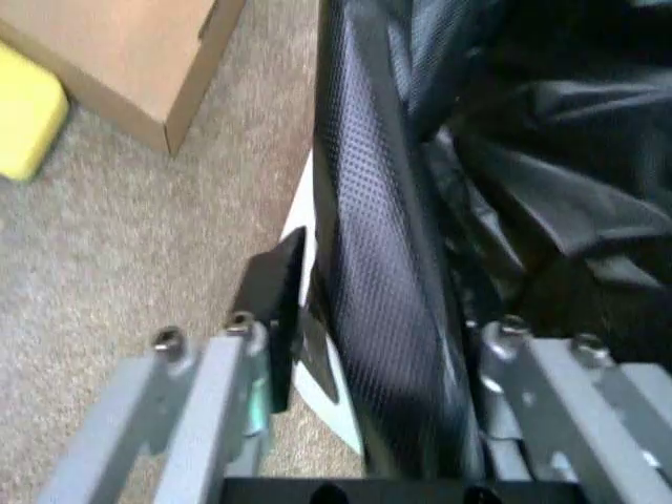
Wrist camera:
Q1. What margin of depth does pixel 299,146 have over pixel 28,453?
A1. Depth-wise, pixel 299,146 exceeds pixel 28,453 by 113 mm.

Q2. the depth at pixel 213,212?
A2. The camera depth at pixel 213,212 is 317 mm.

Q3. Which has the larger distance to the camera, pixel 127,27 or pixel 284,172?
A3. Of pixel 127,27 and pixel 284,172, the more remote from the camera is pixel 284,172.

